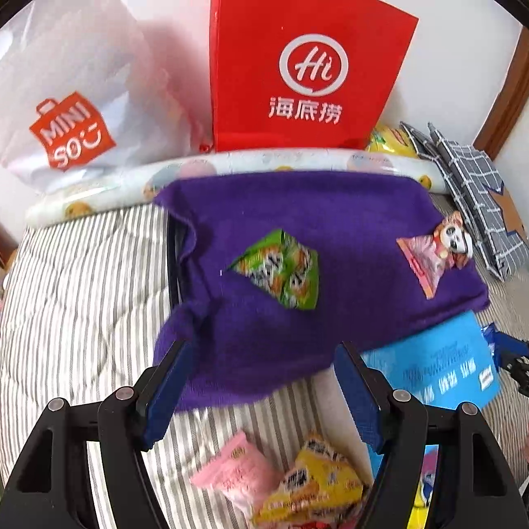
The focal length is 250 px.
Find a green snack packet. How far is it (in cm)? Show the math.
Location: (277, 263)
Endpoints: (268, 292), (301, 245)
Apparent span = √((301 − 268)² + (292 − 245)²) = 57 px
Actual span ≈ 4.6 cm
Distance from the camera = focal length × actual span ÷ apparent span = 250 × 4.6 ÷ 57 = 20.2 cm
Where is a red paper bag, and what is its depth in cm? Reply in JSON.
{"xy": [302, 73], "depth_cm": 21.8}
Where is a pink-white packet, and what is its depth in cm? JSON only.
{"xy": [241, 472], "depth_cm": 12.8}
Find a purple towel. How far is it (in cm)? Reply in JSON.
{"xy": [254, 344], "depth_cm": 19.5}
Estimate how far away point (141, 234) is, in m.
0.247
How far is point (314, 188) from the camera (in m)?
0.285
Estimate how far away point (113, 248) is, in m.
0.233
